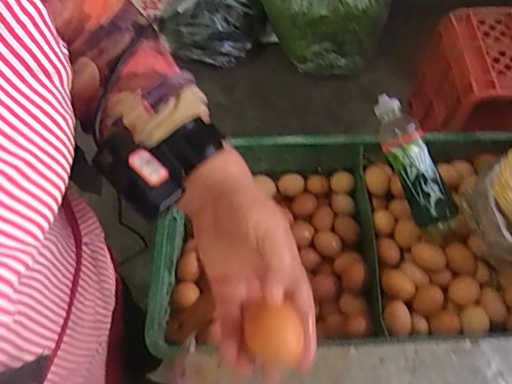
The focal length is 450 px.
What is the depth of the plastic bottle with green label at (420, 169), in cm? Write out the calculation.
Endpoints: (379, 95), (441, 226)
Real size ≈ 23.0 cm
Apparent size = sqrt((441 - 379)^2 + (226 - 95)^2) = 145 px
Depth = focal length * real size / apparent size = 450 * 23.0 / 145 = 71.4 cm
